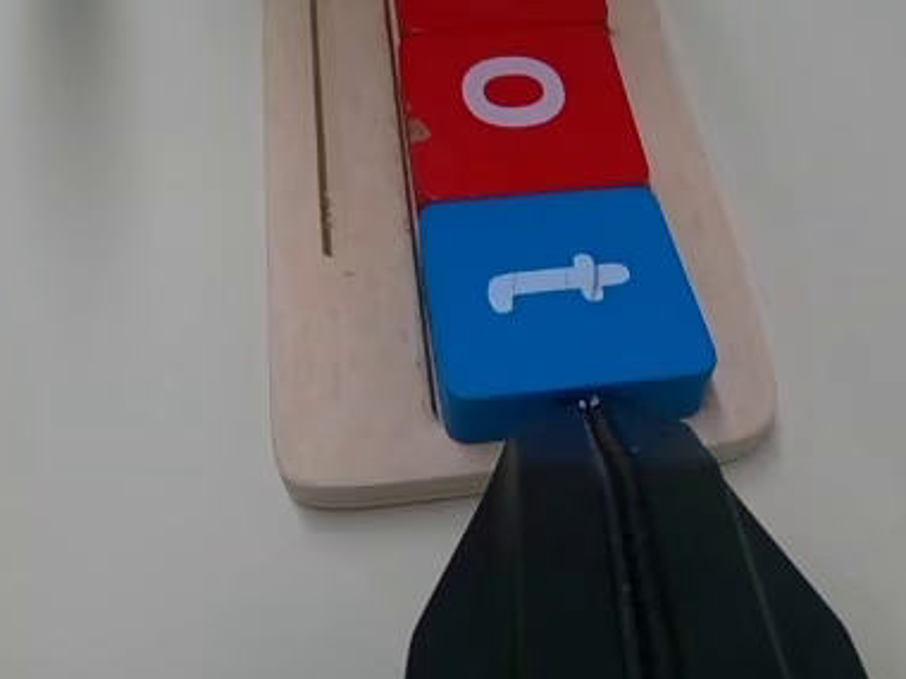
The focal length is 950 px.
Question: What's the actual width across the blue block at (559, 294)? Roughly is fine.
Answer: 3 centimeters

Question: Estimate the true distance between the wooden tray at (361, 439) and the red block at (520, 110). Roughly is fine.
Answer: 5 centimeters

